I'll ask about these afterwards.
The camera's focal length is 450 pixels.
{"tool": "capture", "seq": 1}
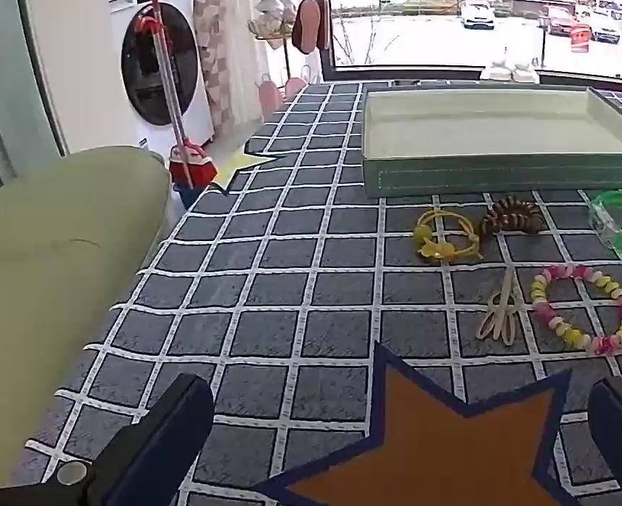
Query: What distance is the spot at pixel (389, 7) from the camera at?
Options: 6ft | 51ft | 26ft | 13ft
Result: 6ft
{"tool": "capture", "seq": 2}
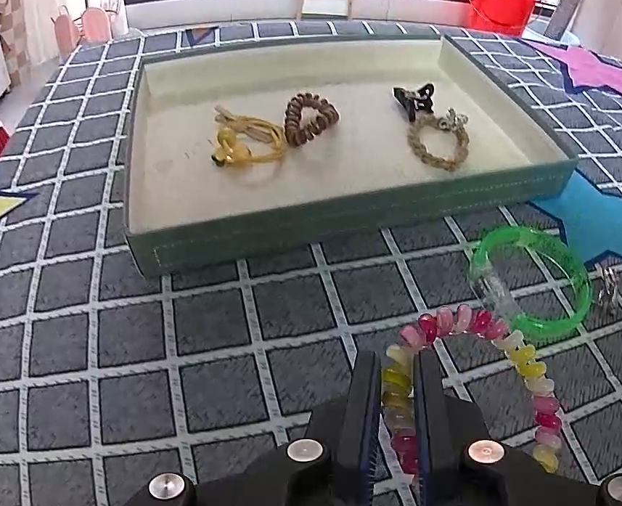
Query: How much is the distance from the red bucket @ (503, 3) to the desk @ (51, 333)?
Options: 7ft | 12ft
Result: 7ft
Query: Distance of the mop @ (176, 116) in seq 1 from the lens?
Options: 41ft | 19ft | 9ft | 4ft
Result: 4ft
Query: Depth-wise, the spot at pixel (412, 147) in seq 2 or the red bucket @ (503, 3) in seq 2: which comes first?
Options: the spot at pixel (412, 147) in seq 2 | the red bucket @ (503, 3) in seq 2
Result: the spot at pixel (412, 147) in seq 2
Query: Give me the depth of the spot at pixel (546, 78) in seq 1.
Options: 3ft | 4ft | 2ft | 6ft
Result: 6ft
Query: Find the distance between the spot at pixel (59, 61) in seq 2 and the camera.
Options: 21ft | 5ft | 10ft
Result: 5ft
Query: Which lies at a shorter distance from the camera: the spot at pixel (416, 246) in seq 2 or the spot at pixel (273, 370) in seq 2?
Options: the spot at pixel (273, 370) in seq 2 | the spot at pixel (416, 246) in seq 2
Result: the spot at pixel (273, 370) in seq 2
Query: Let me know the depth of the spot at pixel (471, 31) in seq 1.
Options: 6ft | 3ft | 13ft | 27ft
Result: 6ft
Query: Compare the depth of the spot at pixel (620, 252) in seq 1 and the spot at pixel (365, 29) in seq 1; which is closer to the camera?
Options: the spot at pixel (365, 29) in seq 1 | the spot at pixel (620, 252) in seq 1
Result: the spot at pixel (620, 252) in seq 1
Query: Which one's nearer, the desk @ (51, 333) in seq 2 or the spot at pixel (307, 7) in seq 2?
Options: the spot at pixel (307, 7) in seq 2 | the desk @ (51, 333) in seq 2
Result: the desk @ (51, 333) in seq 2
